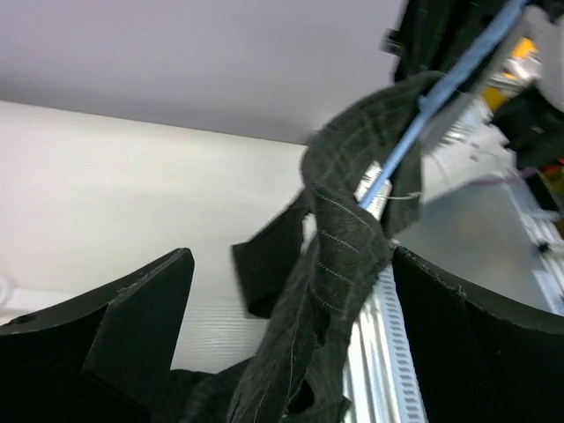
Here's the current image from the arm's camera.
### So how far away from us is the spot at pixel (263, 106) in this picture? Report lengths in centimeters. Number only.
76.5

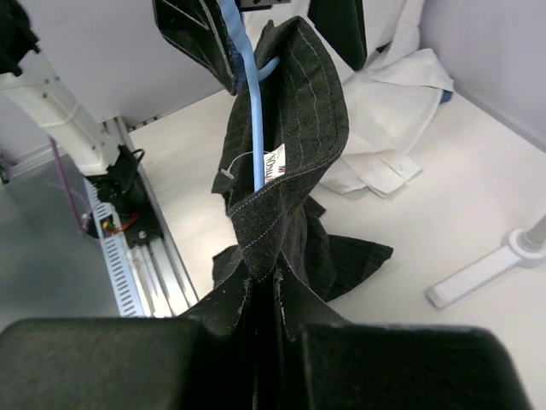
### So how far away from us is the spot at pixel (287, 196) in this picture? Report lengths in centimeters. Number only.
11.7

